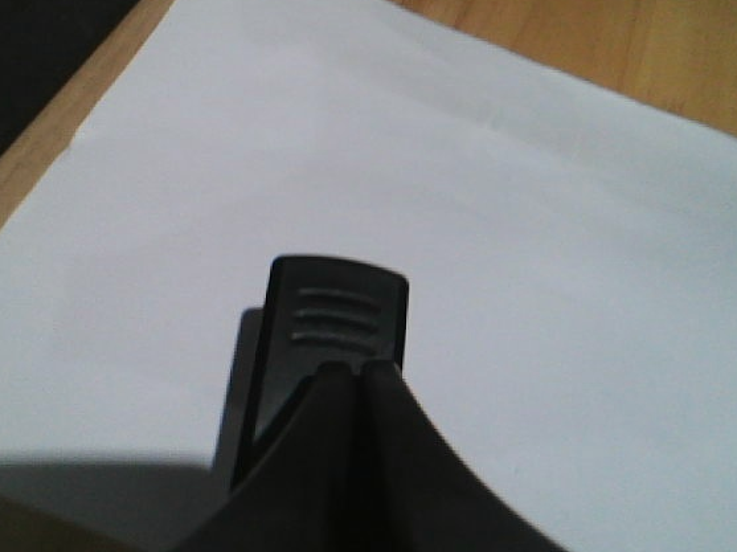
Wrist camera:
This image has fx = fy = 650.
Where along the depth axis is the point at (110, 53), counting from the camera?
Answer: approximately 217 mm
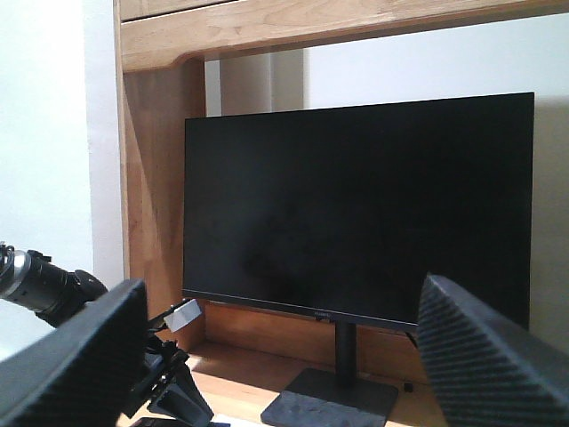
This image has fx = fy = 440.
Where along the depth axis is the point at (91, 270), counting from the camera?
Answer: approximately 791 mm
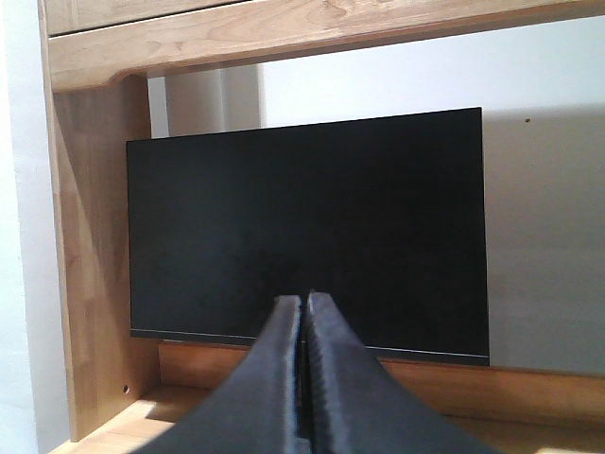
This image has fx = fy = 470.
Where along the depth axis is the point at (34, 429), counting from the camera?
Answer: approximately 745 mm
